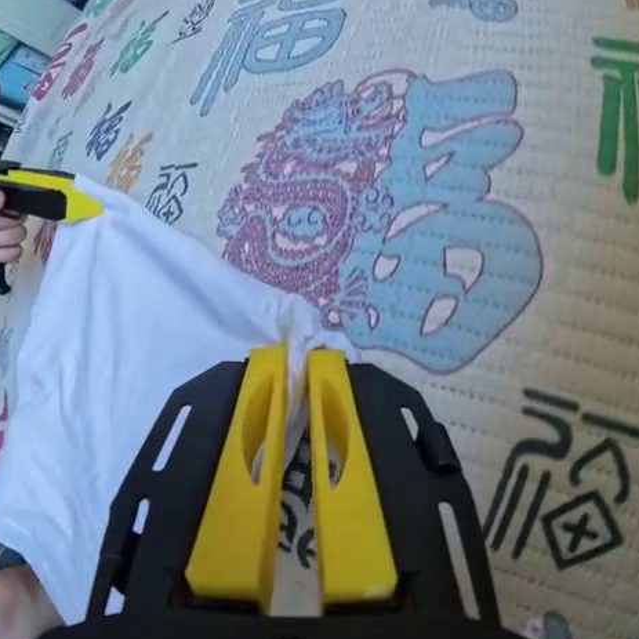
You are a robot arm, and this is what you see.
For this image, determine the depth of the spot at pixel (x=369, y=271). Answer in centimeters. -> 19.6 centimeters
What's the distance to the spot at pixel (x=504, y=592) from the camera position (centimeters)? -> 13.4 centimeters
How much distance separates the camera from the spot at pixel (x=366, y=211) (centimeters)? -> 20.3 centimeters
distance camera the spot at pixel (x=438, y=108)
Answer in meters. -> 0.196 meters
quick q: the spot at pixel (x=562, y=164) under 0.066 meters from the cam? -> no
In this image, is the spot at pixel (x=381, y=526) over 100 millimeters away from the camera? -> no
